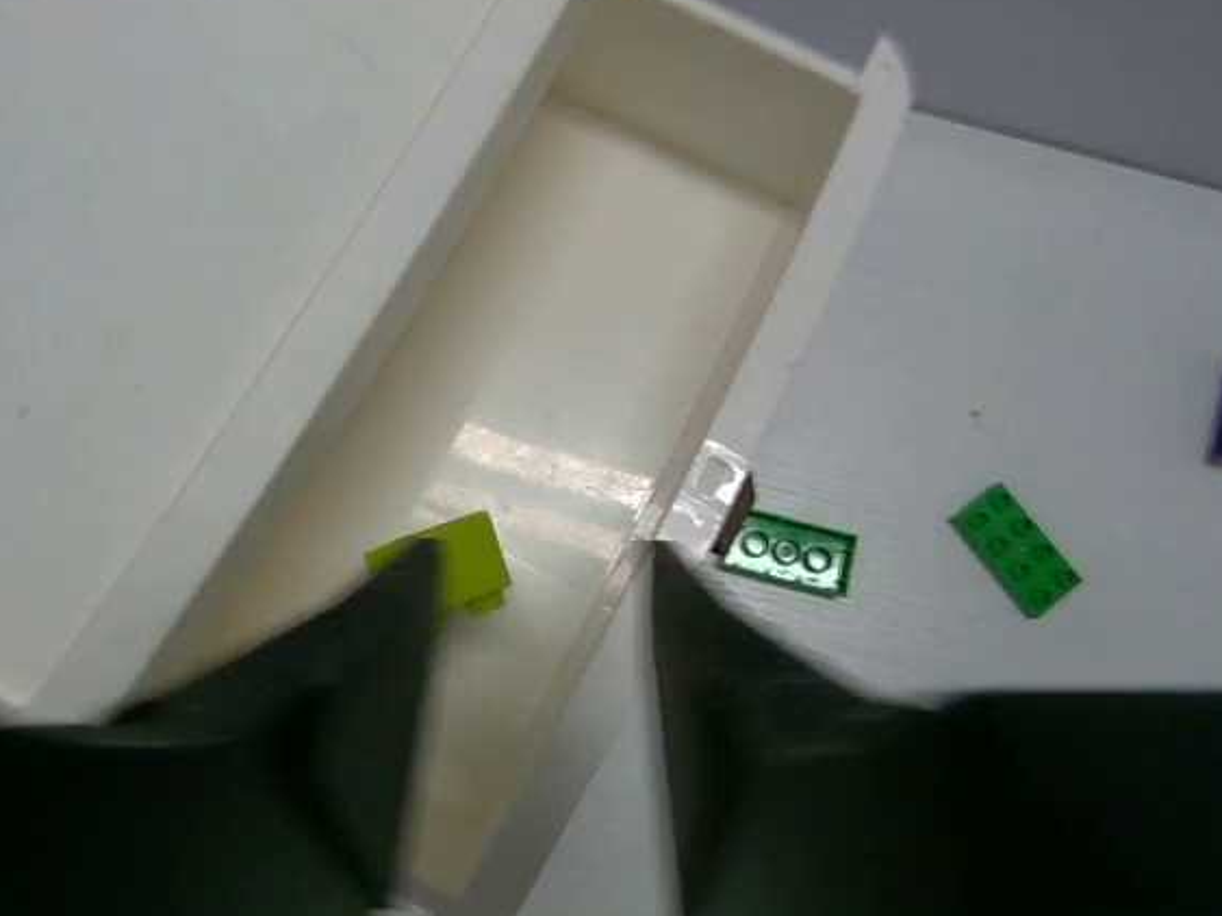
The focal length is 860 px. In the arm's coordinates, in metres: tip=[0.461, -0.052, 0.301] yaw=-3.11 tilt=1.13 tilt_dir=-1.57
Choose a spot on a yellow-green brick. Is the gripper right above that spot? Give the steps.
Yellow-green brick: at (472, 561)
Where the gripper would land: (531, 607)
Gap right in the picture ≈ -0.018 m
Gap up in the picture ≈ 0.012 m
Picture right, in the arm's axes = (cos(yaw), sin(yaw)) = (cos(-3.11), sin(-3.11)) = (-1.000, -0.032)
Picture up, in the arm's axes = (-sin(yaw), cos(yaw)) = (0.032, -1.000)
Move = gap right * picture right + gap up * picture up = -0.018 * (-1.000, -0.032) + 0.012 * (0.032, -1.000) = (0.018, -0.011) m
Goal = tip + move = (0.461, -0.052) + (0.018, -0.011) = (0.479, -0.063) m
Distance to move = sqrt(0.018^2 + (-0.011)^2) = 0.021 m
Lined up (within 0.02 m)? 0.021 >= 0.02, so no
